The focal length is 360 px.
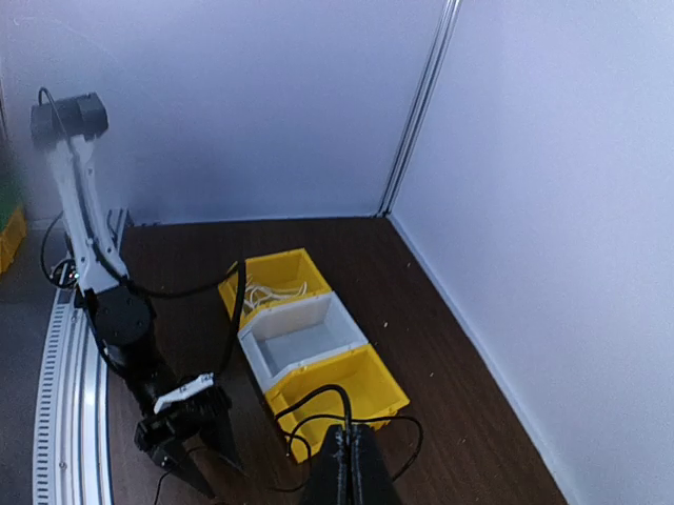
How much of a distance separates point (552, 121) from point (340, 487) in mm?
660

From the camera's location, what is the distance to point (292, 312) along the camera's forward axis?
1.954ft

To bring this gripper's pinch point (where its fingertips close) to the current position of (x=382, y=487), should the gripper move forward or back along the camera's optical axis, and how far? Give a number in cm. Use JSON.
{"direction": "back", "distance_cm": 3.1}

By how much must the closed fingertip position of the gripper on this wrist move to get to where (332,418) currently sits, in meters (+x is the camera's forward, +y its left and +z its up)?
(0.430, 0.017, -0.210)

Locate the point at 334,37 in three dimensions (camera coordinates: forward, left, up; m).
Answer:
(0.684, 0.017, 0.463)

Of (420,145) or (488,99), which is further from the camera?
(420,145)

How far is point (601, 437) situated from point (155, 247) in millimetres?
954

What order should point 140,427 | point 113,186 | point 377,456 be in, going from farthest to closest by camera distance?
1. point 113,186
2. point 140,427
3. point 377,456

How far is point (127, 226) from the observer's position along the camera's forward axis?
2.435ft

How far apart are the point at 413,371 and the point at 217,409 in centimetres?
43.3

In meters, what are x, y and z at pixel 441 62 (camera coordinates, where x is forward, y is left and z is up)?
(0.778, -0.246, 0.464)

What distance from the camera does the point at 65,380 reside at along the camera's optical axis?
0.434 meters

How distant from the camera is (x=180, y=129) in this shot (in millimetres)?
705

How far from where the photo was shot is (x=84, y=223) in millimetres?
320

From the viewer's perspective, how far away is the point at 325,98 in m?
0.782

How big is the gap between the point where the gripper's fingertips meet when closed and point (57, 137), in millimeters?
394

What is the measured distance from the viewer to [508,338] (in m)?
0.660

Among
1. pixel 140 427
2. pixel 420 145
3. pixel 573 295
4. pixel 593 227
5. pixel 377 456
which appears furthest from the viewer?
pixel 420 145

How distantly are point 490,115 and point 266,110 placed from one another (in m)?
0.488

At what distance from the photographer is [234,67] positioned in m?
0.659

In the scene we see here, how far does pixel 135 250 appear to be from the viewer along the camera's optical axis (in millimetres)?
692

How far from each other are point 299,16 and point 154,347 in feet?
2.185

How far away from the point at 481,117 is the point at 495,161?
106 mm

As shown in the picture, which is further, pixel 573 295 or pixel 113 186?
pixel 113 186

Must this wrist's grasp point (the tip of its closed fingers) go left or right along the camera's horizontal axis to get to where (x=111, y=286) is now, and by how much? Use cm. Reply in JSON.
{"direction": "left", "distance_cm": 26.6}

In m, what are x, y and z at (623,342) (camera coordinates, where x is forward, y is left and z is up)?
(0.427, -0.442, -0.145)

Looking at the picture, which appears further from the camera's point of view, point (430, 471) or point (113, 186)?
point (113, 186)
